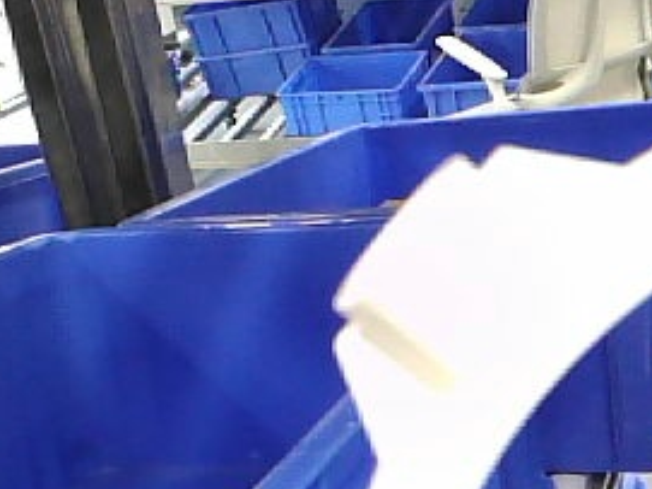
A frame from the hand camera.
The camera is separated from pixel <552, 34> by 2.113 metres.
Along the camera's viewing axis, the PVC pipe seen at <568, 237> is 0.105 metres out.
From pixel <143, 131> to the PVC pipe seen at <568, 237> it is 0.842 metres.
The distance between the lens and pixel <484, 128> is 1.088 metres.
The camera sees pixel <556, 208> at a depth of 0.107 metres.
The camera is separated from pixel <547, 124> by 1.063 metres.
Out of pixel <198, 482> and pixel <205, 210>, the one further from the camera is pixel <205, 210>.
From the lens, pixel <143, 131> is about 0.927 metres away.
